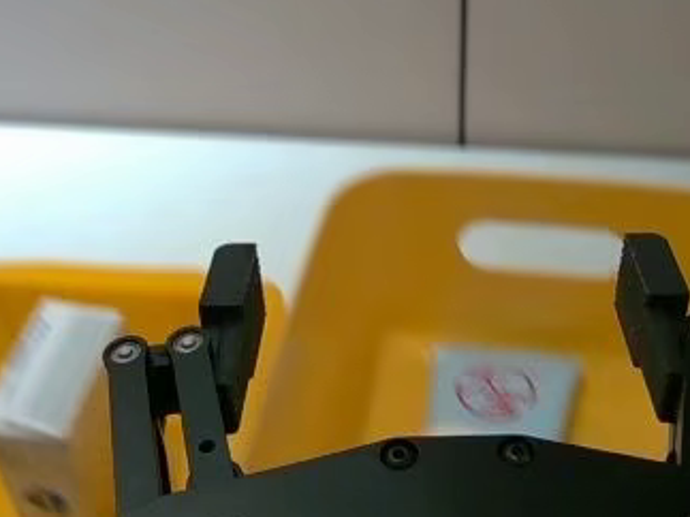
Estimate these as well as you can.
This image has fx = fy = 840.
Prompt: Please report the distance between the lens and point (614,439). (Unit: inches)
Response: 15.7in

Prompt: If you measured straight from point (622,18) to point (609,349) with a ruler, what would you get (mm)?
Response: 180mm

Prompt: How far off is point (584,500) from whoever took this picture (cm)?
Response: 11.5cm

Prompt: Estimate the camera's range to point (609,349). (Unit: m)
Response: 0.421m

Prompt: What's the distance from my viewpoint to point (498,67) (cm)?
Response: 48.2cm

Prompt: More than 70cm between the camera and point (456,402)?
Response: no

